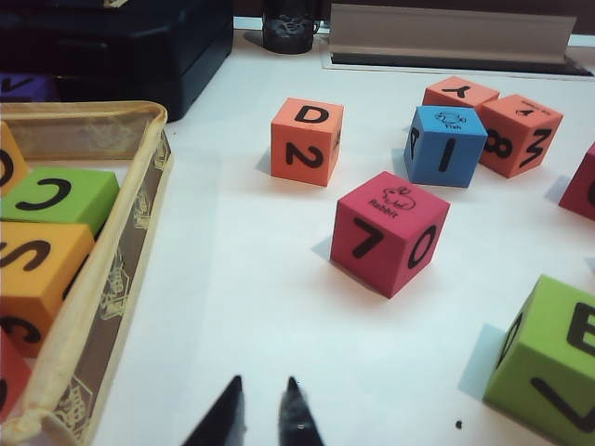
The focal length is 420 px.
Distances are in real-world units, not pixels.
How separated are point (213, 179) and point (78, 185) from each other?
0.12 meters

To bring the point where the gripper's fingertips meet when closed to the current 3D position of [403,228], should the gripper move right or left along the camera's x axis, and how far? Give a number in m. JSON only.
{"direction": "right", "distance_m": 0.066}

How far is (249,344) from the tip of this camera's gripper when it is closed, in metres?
0.14

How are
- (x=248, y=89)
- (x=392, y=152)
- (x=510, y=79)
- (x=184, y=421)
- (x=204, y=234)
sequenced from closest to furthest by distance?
(x=184, y=421), (x=204, y=234), (x=392, y=152), (x=248, y=89), (x=510, y=79)

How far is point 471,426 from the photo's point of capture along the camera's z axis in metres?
0.21

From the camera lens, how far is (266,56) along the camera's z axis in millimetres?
596

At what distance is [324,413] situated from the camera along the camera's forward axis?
0.21 metres

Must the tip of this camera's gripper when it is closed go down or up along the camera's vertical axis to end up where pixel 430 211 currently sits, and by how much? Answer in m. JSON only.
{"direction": "up", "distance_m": 0.046}

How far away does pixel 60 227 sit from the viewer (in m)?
0.22

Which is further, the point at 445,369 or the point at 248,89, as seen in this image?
the point at 248,89

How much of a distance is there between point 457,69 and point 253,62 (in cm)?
28.5

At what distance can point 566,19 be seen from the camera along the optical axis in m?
0.63

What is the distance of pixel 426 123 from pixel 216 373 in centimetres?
24.9

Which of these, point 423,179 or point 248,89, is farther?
point 248,89

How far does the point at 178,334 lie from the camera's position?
0.779ft

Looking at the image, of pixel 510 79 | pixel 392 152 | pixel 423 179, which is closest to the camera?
pixel 423 179

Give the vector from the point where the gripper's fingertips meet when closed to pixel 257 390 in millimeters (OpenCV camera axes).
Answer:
(-15, 46, 119)

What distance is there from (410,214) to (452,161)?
12.4 centimetres

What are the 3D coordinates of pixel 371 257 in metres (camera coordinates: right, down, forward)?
(0.041, 0.021, 0.260)

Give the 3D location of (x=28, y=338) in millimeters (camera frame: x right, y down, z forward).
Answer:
(-133, 55, 204)

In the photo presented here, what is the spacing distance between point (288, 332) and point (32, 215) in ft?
0.51

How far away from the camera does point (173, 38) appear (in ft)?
1.27

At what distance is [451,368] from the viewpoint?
23.0cm

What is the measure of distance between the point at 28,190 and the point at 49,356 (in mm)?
123

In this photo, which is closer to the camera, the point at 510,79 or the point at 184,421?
the point at 184,421

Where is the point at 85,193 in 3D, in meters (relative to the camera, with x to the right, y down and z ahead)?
(-0.127, -0.018, 0.245)

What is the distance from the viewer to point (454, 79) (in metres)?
0.42
